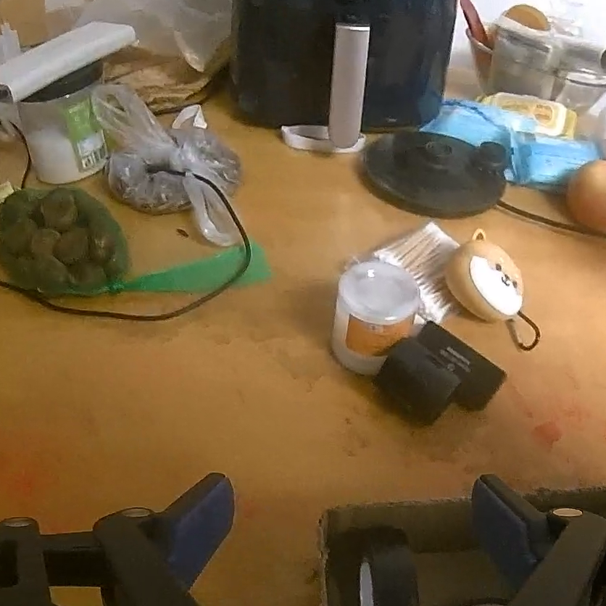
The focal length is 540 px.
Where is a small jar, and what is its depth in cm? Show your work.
Position in the image: (376, 308)
Endpoints: (357, 372), (387, 264)
Size in pixels = √((387 − 357)² + (372 − 264)²) = 112 px
Actual size ≈ 7.7 cm
Distance = focal length × actual size / size in pixels = 540 × 7.7 / 112 = 37.1 cm
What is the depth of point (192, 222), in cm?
46.7
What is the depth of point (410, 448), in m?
0.351
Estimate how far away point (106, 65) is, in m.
0.594
